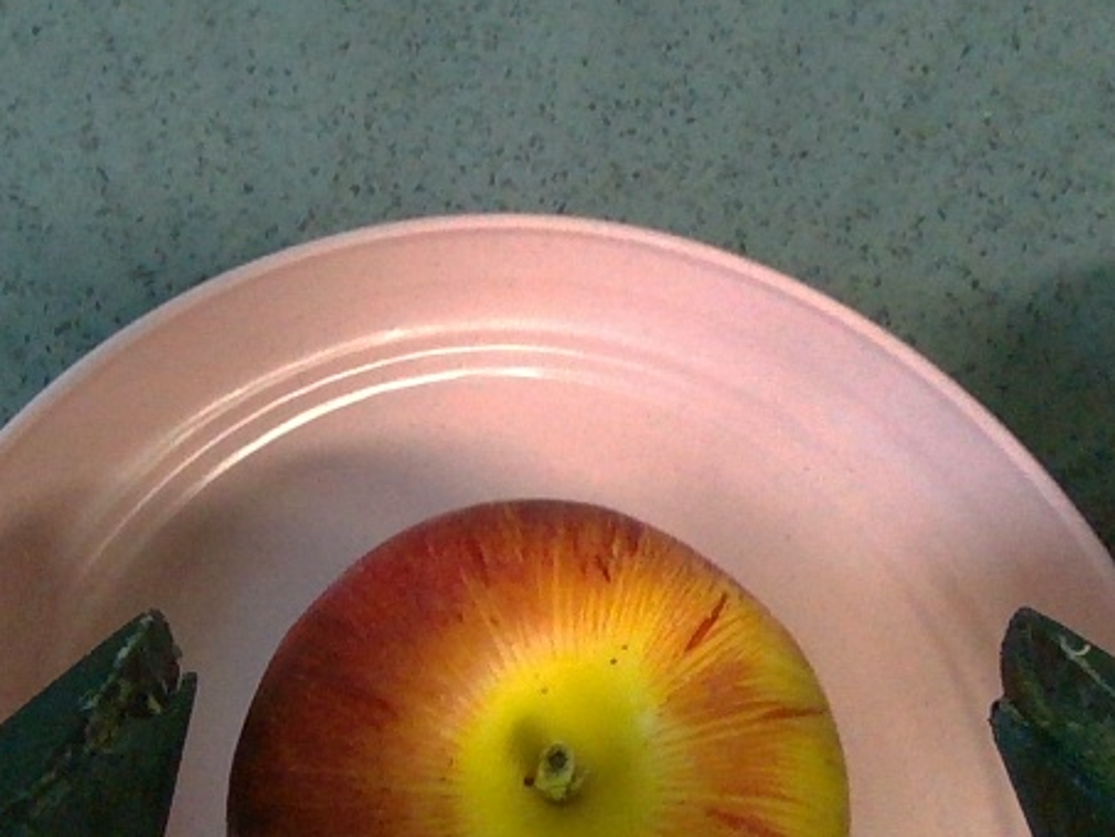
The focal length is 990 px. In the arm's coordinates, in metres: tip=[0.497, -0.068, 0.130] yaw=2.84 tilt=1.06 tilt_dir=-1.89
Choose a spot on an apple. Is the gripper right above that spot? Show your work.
Apple: at (537, 761)
Where the gripper would land: (570, 624)
Offset right in the picture ≈ -0.004 m
Offset up in the picture ≈ -0.014 m
Picture right, in the arm's axes = (cos(yaw), sin(yaw)) = (cos(2.84), sin(2.84)) = (-0.955, 0.297)
Picture up, in the arm's axes = (-sin(yaw), cos(yaw)) = (-0.297, -0.955)
Move = offset right · picture right + offset up · picture up = -0.004 · (-0.955, 0.297) + (-0.014) · (-0.297, -0.955) = (0.008, 0.012) m
New position = tip + move = (0.497, -0.068) + (0.008, 0.012) = (0.505, -0.056) m
Length of the move = √(0.008² + 0.012²) = 0.014 m
Lined up (within 0.02 m)? 0.014 < 0.02, so yes
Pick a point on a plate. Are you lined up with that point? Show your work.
Plate: at (436, 368)
Where the gripper would land: (570, 624)
Offset right in the picture ≈ -0.015 m
Offset up in the picture ≈ 0.066 m
Picture right, in the arm's axes = (cos(yaw), sin(yaw)) = (cos(2.84), sin(2.84)) = (-0.955, 0.297)
Picture up, in the arm's axes = (-sin(yaw), cos(yaw)) = (-0.297, -0.955)
Move = offset right · picture right + offset up · picture up = -0.015 · (-0.955, 0.297) + 0.066 · (-0.297, -0.955) = (-0.005, -0.067) m
New position = tip + move = (0.497, -0.068) + (-0.005, -0.067) = (0.492, -0.135) m
Length of the move = √((-0.005)² + (-0.067)²) = 0.067 m
Lined up (within 0.02 m)? 0.067 ≥ 0.02, so no
